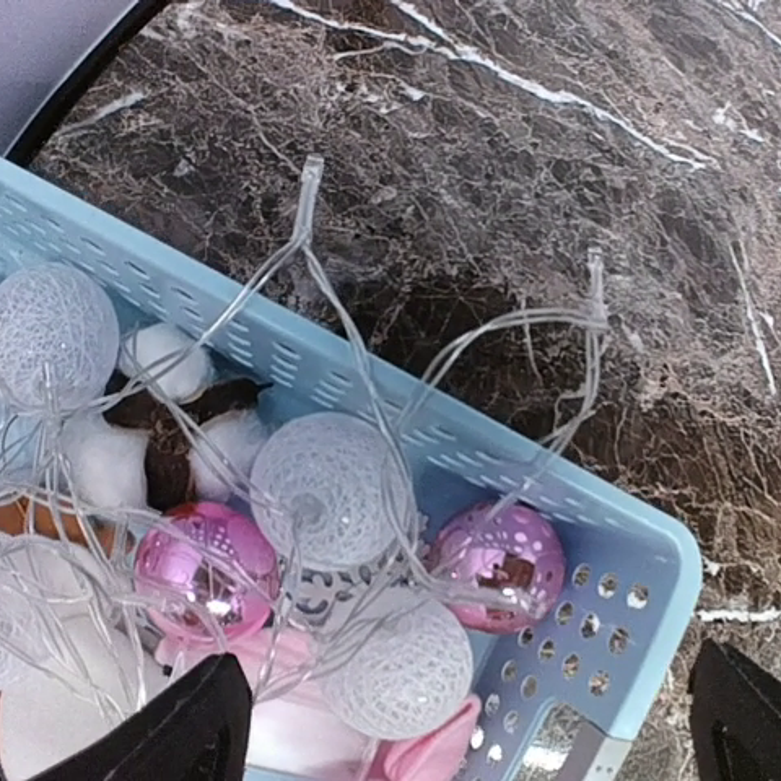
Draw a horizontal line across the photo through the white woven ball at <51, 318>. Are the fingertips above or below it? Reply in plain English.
The fingertips appear below the white woven ball at <51, 318> in the photo.
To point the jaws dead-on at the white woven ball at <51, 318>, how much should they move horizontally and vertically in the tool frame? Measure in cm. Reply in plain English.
The sideways and vertical offset from the gripper's axis to the white woven ball at <51, 318> is 12.0 cm to the left and 5.3 cm up.
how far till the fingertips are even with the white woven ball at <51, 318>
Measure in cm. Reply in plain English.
Along the gripper's pointing direction, the white woven ball at <51, 318> lies ahead of the fingertips by 6.5 cm.
